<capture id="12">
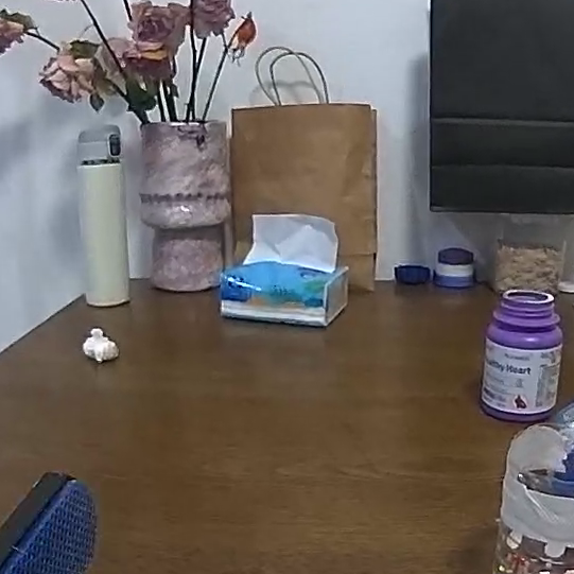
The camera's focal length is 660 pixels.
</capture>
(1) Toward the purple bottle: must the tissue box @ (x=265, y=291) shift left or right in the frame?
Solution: right
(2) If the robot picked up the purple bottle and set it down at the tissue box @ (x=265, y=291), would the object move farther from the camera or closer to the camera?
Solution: farther
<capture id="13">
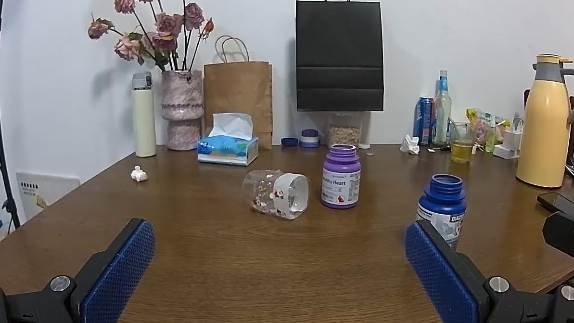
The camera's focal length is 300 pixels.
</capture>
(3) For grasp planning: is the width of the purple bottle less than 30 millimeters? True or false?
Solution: False
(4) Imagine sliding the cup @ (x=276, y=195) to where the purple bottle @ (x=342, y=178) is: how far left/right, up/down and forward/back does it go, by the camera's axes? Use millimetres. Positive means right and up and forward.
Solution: [103, 18, 37]
